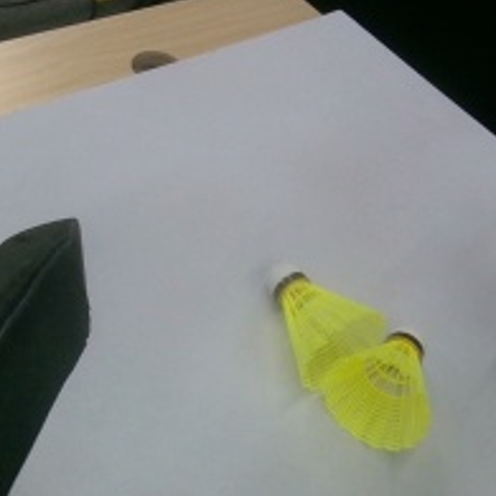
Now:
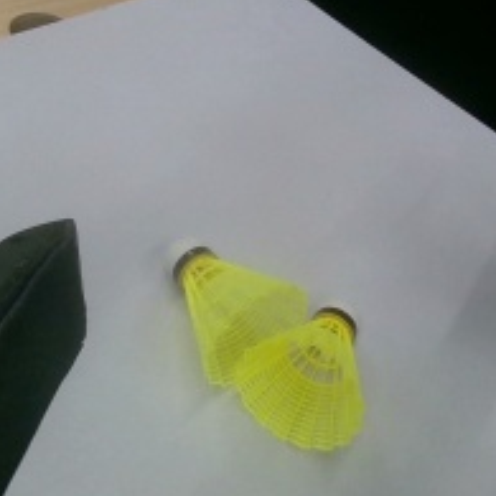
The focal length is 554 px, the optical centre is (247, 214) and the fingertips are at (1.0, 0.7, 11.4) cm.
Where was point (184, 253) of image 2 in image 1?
[284, 276]
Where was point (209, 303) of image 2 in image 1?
[307, 321]
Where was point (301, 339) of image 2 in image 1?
[377, 357]
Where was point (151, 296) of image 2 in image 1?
[252, 310]
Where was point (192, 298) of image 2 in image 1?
[290, 315]
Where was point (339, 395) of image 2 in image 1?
[407, 406]
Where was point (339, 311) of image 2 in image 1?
[409, 336]
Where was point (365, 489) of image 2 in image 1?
[424, 486]
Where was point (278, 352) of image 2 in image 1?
[356, 366]
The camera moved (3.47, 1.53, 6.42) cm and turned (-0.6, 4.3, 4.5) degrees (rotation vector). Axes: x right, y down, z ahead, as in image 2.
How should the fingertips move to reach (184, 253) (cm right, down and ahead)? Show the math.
Match in image 1: (284, 276)
Lens distortion: small
Corrected for the turn = (284, 276) rotated by (0.6, -4.3, -4.5) degrees = (247, 269)
Shift in x = 247 - 184 = 63 px
Pixels from centre = 247 - 247 = 0 px
Depth = (focal length · move right - pixels from centre · move ahead) / shift = (554 · 3.47 - 0 · 6.42) / 63 = (1922.38 - 0) / 63 = 1922.38 / 63 = 30.5 cm
Right of the camera = (x - centre x) · depth / focal length = (184 - 247) · 30.5 / 554 = -3.5 cm
Down from the camera = (y - centre y) · depth / focal length = (253 - 214) · 30.5 / 554 = 2.1 cm
Offset = (right, down, depth) - fingertips = (-3.5, 2.1, 30.5) - (1.0, 0.7, 11.4) = (-4.5, 1.4, 19.1) cm
Between the fingers? no
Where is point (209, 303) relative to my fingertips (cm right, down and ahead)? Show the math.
Match in image 1: (307, 321)
Lens distortion: small
Corrected for the turn = (307, 321) rotated by (0.6, -4.3, -4.5) degrees = (273, 311)
Shift in x = 273 - 209 = 64 px
Pixels from centre = 273 - 247 = 26 px
Depth = (focal length · move right - pixels from centre · move ahead) / shift = (554 · 3.47 - 26 · 6.42) / 64 = (1922.38 - 166.92) / 64 = 1755.46 / 64 = 27.4 cm
Right of the camera = (x - centre x) · depth / focal length = (209 - 247) · 27.4 / 554 = -1.9 cm
Down from the camera = (y - centre y) · depth / focal length = (303 - 214) · 27.4 / 554 = 4.4 cm
Offset = (right, down, depth) - fingertips = (-1.9, 4.4, 27.4) - (1.0, 0.7, 11.4) = (-2.9, 3.7, 16.0) cm
Between the fingers? no
